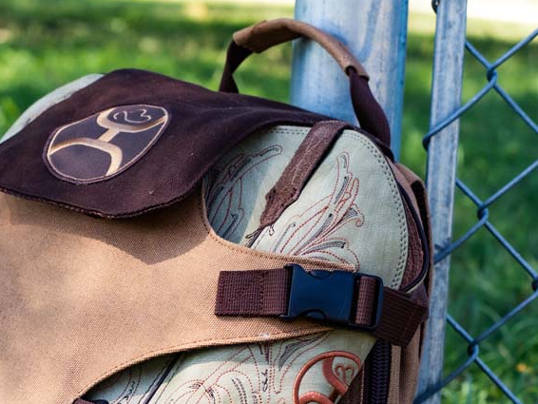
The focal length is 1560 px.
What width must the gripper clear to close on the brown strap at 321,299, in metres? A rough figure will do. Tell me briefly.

Maybe 0.03 m.

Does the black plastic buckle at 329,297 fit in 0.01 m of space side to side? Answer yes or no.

No

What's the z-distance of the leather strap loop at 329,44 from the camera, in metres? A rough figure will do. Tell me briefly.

Close to 0.95 m.

